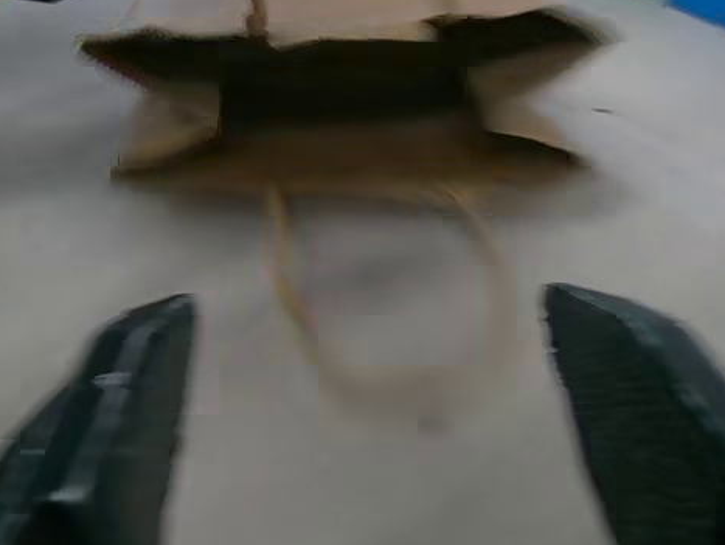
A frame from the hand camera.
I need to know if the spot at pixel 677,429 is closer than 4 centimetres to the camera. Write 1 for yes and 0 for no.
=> 0
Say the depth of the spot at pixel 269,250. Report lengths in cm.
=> ~23 centimetres.
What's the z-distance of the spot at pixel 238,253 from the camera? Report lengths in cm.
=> ~23 centimetres.
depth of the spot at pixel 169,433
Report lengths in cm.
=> ~8 centimetres.
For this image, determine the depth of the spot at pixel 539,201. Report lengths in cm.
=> ~26 centimetres.
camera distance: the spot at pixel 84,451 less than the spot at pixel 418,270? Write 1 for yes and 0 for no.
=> 1
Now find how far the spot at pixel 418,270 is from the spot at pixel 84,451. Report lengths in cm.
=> ~17 centimetres.
